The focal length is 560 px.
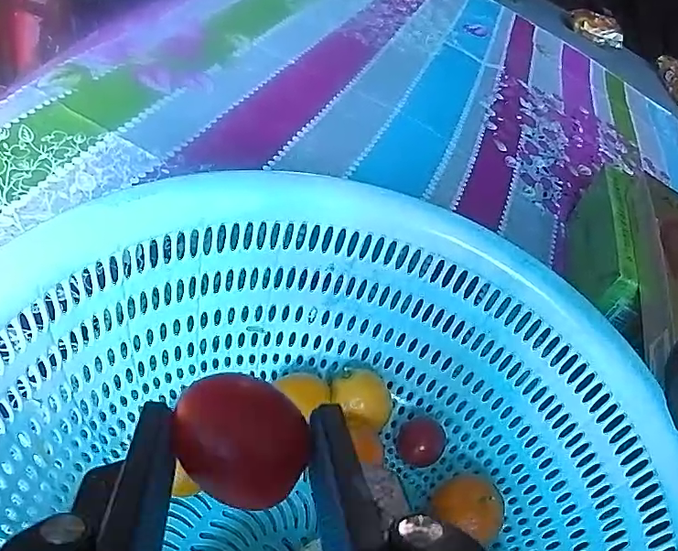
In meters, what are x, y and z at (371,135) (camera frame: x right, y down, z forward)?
(0.033, -0.128, 0.507)

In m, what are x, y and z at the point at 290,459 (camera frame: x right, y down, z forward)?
(-0.009, 0.037, 0.108)

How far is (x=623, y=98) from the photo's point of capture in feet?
2.84

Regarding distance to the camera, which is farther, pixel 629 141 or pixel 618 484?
pixel 629 141

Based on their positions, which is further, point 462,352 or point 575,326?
point 462,352

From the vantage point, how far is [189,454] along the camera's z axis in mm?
104

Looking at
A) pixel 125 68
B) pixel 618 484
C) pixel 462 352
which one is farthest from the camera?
pixel 125 68

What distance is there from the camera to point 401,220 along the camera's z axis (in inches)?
10.98

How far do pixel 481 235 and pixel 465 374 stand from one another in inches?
3.09

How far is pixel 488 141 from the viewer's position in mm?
577

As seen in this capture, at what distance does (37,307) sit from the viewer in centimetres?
18.9

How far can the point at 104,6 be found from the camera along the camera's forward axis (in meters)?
1.11

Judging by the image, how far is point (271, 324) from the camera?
29.1 cm

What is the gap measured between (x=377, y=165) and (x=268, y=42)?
0.20 meters

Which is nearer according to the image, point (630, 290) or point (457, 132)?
point (630, 290)

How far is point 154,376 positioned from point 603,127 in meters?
0.73

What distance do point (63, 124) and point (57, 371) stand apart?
0.843 feet

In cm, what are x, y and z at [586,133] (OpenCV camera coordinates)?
(34.2, -19.0, 69.8)

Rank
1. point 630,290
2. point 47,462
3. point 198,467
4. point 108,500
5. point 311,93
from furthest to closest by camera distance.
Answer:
point 311,93, point 630,290, point 47,462, point 198,467, point 108,500

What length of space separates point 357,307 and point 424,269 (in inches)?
1.62

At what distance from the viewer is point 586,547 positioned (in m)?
0.25

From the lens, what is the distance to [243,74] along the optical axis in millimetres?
508

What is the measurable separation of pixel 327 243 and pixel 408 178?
224mm
